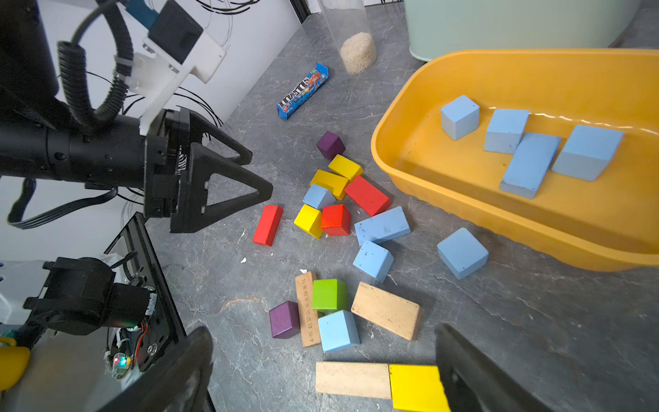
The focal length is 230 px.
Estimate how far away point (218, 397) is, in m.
0.289
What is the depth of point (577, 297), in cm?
18.4
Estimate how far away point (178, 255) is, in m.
0.456
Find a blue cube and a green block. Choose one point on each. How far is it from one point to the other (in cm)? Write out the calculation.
Blue cube: pixel (463, 253), depth ≈ 20.6 cm
Green block: pixel (330, 289), depth ≈ 25.0 cm
Difference across the image ≈ 12.6 cm
Depth difference = 25.0 − 20.6 = 4.4 cm
Straight-line distance = √(difference across the image² + depth difference²) = √(12.6² + 4.4²) = 13.3 cm
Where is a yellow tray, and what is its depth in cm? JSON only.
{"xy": [591, 224], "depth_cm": 19.5}
